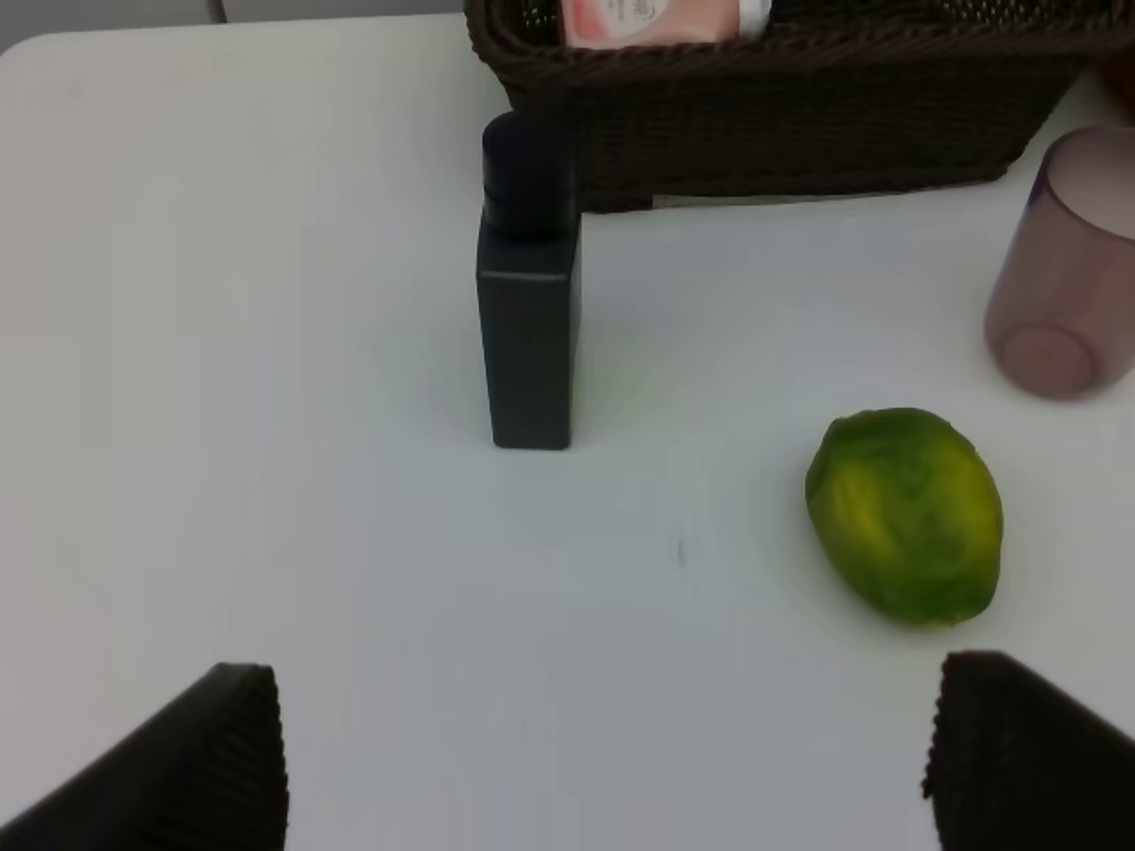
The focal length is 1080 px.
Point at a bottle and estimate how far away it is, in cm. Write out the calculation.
Location: (527, 302)
Endpoints: (475, 280), (578, 282)
Size in pixels = √((578 − 475)² + (282 − 280)²) = 103 px
Actual size ≈ 3.5 cm
Depth = focal length × actual size / size in pixels = 1080 × 3.5 / 103 = 36.7 cm
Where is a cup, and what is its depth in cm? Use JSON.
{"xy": [1064, 266], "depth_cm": 41.7}
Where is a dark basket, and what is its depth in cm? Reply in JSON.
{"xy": [798, 124], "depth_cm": 50.2}
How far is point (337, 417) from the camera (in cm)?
47.2
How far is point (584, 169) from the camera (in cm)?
51.9
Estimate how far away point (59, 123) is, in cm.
60.6
